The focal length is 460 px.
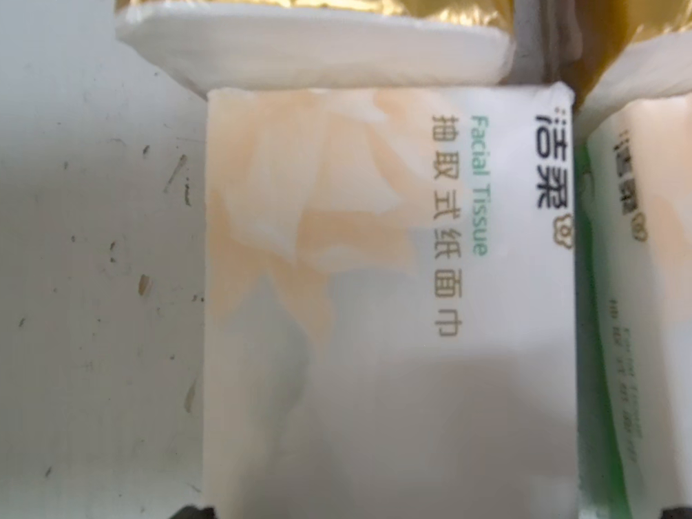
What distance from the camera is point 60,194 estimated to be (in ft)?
0.59

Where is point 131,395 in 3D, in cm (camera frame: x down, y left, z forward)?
(4.3, 6.9, 17.1)

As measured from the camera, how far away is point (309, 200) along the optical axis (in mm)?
107

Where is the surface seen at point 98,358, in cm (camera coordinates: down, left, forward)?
(3.2, 8.0, 17.4)

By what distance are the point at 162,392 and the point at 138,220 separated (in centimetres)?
5.5

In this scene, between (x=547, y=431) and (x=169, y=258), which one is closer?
(x=547, y=431)

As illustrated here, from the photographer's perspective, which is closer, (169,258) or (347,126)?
(347,126)

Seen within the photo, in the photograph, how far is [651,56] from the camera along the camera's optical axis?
8.8 cm

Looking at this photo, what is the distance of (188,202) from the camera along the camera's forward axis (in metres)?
0.17

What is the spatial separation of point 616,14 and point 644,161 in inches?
1.26

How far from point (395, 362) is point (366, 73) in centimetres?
6.3

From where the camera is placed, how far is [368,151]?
0.10 m

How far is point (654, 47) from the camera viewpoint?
3.36 inches

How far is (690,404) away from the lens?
0.299 ft

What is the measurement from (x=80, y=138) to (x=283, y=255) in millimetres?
112

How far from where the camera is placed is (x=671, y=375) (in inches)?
3.70

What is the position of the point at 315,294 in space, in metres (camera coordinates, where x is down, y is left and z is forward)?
(0.007, 0.006, 0.106)

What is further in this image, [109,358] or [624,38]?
[109,358]

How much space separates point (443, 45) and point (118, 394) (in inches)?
5.84

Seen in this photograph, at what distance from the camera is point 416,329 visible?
0.10 m
